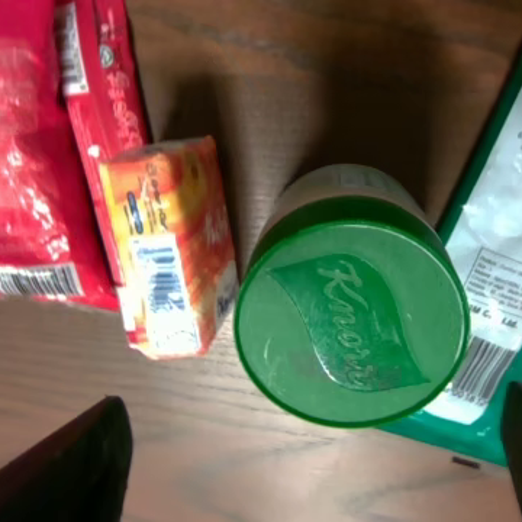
[request] In the frame, are the jaws right or left of the jar at (x=353, y=334)? Answer in JSON.
[reply] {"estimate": "left"}
[request] In the camera image, which side of the hand is the orange box at (x=176, y=247) on: right or left? Answer in JSON.
[reply] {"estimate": "left"}
[request] So if the arm pushes the gripper 5.6 centimetres forward, do the fingertips end up past the orange box at (x=176, y=247) or not? Answer in JSON.
[reply] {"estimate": false}
[request] Does a forward translation of 4 centimetres leave the gripper's fingertips short of the point level with the jar at (x=353, y=334)? Answer in JSON.
[reply] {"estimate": false}
[request] To get to the orange box at (x=176, y=247), does the jar at (x=353, y=334) need to travel up or down in the frame? Answer in JSON.
[reply] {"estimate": "up"}
